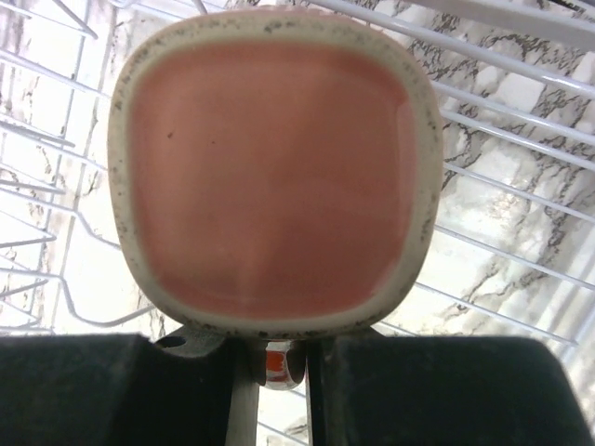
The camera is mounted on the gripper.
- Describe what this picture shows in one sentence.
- A gripper at the bottom of the view is near a pink dish or cup with a speckled cream rim, above a white wire rack on a marble-patterned surface.
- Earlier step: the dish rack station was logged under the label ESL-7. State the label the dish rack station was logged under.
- The dish rack station was logged under the label ESL-7.
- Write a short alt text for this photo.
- A pink piece of speckled-rim dishware seen up close over a white wire rack.
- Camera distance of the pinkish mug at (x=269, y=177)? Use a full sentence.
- By my estimate, the pinkish mug at (x=269, y=177) is 7.6 centimetres from the camera.
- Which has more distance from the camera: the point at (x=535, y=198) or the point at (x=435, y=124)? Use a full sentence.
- Depth comparison of the point at (x=435, y=124) and the point at (x=535, y=198): the farther is the point at (x=535, y=198).
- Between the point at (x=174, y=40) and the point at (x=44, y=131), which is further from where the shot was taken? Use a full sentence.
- Comparing the point at (x=44, y=131) with the point at (x=174, y=40), the object at greater depth is the point at (x=44, y=131).
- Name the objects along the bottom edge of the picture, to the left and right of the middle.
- Dark gripper fingers
